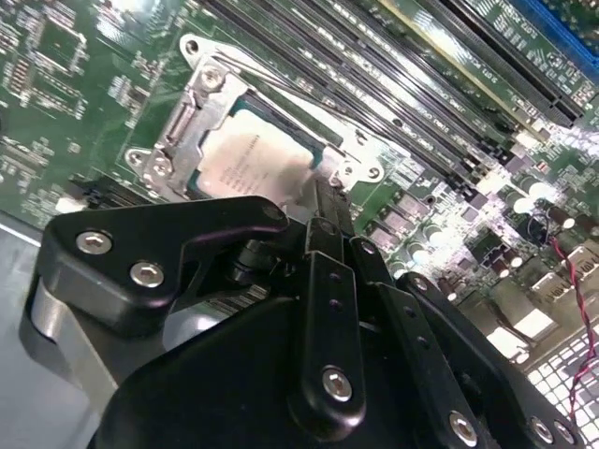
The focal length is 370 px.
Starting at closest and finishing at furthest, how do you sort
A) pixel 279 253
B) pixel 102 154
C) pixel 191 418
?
pixel 191 418 < pixel 279 253 < pixel 102 154

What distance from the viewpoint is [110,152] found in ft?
0.556

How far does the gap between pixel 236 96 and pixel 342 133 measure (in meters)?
0.048

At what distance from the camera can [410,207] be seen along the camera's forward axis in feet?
0.573

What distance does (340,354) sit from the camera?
70 millimetres

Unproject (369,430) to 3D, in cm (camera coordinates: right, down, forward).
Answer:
(1.3, 3.7, 6.5)

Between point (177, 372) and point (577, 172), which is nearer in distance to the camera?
point (177, 372)

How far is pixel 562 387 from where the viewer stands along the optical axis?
16.7 centimetres

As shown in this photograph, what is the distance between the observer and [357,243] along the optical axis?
0.413 ft

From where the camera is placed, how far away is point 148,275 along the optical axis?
7.0 cm

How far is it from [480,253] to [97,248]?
0.180 metres

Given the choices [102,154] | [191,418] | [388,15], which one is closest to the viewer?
[191,418]

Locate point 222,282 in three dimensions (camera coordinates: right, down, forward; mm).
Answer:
(-22, 17, 106)

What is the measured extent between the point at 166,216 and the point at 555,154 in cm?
17.5

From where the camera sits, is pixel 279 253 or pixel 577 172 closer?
pixel 279 253

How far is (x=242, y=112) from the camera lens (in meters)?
0.154

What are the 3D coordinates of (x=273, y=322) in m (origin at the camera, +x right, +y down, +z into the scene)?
(-0.005, 0.021, 0.079)

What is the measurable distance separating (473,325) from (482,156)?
83 mm

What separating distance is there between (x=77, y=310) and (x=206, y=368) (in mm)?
27

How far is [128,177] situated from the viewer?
17.5cm

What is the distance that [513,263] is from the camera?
0.183 meters

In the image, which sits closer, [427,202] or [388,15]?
[388,15]

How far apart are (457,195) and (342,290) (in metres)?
0.116
